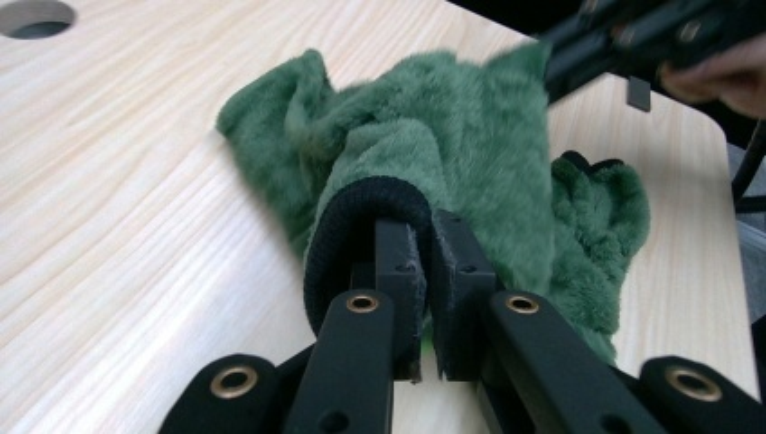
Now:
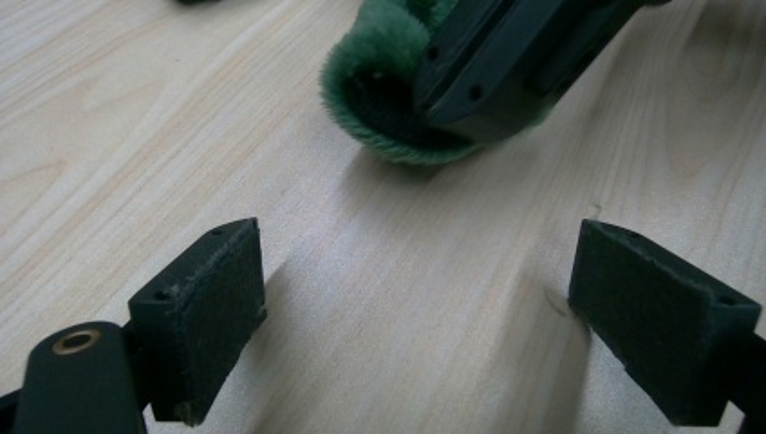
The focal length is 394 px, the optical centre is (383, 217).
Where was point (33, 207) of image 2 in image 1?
out of view
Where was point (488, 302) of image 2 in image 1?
out of view
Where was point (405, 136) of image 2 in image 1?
moved
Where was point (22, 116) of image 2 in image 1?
out of view
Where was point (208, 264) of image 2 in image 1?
on the gripper
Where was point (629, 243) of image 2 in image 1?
on the gripper
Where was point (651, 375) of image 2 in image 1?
on the gripper
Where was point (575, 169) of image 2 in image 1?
out of view
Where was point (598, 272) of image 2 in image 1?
on the gripper
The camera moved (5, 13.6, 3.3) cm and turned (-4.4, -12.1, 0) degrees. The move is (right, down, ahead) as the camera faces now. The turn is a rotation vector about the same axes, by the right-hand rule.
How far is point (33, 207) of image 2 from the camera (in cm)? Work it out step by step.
Match in image 1: out of view, so can't triangulate
Estimated depth: about 11.6 cm
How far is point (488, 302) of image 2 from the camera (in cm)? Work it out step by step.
Match in image 1: out of view, so can't triangulate
Estimated depth: about 10.3 cm
